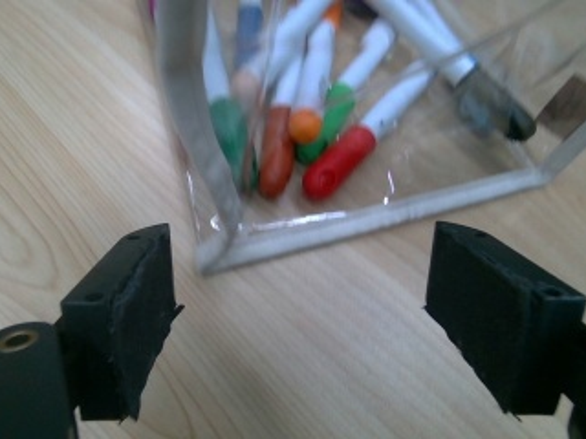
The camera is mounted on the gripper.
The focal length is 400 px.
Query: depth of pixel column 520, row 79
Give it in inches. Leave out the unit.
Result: 11.1
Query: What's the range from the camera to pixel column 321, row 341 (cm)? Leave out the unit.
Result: 16.5
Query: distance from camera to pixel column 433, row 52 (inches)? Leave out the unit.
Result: 9.1
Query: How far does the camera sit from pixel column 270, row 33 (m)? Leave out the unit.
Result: 0.211
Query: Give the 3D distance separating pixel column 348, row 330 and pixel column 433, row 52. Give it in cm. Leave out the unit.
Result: 16.5
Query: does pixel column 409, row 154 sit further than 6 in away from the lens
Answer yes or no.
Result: yes
